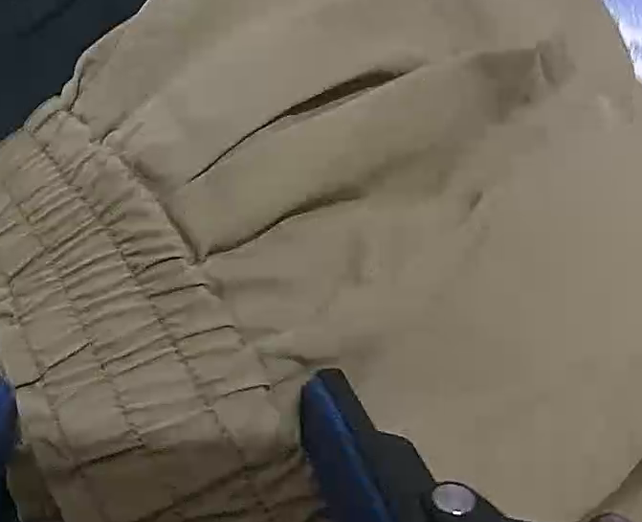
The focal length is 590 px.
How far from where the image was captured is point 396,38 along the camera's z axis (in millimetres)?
167

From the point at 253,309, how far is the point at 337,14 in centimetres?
9.4

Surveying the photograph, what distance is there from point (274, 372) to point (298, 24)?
0.328 ft

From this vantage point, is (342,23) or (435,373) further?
(342,23)

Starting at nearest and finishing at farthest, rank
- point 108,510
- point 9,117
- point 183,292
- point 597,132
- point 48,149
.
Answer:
1. point 108,510
2. point 183,292
3. point 48,149
4. point 597,132
5. point 9,117

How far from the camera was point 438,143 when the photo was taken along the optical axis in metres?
0.160

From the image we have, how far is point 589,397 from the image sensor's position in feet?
0.447

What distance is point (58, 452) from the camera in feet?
0.346

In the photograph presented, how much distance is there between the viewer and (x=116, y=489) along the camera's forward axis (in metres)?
0.103

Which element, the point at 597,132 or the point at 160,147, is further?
the point at 597,132

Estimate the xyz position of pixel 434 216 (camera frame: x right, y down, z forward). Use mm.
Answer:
(30, -11, 151)

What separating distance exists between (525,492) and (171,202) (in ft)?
0.358

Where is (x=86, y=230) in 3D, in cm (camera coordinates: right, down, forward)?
(-5.7, -0.7, 13.5)

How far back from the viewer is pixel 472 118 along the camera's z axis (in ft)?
0.550

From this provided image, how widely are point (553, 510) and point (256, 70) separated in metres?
0.134

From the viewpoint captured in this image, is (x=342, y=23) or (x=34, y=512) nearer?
(x=34, y=512)

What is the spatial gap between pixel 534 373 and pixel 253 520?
0.246 feet

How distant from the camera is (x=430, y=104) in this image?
0.526 ft

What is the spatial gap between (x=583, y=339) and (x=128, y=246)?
117mm

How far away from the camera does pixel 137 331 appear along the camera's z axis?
0.395ft

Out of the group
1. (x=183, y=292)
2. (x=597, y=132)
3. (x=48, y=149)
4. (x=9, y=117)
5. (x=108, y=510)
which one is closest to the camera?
(x=108, y=510)

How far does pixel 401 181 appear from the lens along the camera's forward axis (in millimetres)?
153

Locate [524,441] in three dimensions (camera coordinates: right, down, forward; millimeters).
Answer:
(49, 41, 128)
